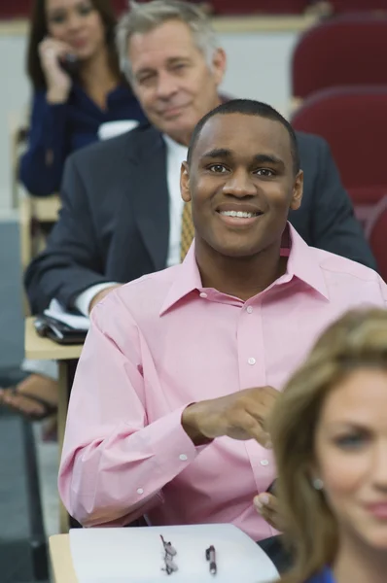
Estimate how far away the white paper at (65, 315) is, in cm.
412.4
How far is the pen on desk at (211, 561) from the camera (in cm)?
244.3
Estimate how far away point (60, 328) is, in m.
4.054
